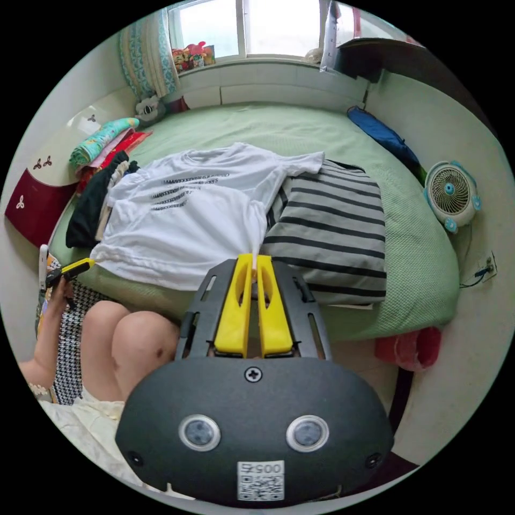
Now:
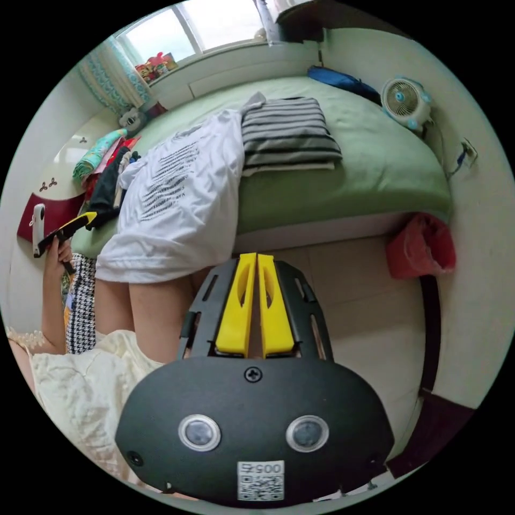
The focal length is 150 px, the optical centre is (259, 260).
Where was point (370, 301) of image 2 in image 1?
hidden
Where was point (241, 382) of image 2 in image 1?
on the gripper
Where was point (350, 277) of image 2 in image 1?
[337, 354]
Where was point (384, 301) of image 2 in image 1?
[362, 377]
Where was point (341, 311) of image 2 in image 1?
hidden
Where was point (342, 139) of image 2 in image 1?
[389, 256]
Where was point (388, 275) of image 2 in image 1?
[372, 354]
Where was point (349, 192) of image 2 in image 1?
[373, 332]
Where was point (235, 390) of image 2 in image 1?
on the gripper
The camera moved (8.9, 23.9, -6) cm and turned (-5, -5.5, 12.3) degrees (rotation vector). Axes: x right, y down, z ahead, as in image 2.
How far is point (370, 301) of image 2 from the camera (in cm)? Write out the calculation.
Match in image 1: hidden, so can't triangulate
Depth by eye ≈ 60.6 cm
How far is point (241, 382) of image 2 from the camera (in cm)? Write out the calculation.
Match in image 1: it moves with the camera, so can't triangulate
Depth by eye ≈ 4.2 cm
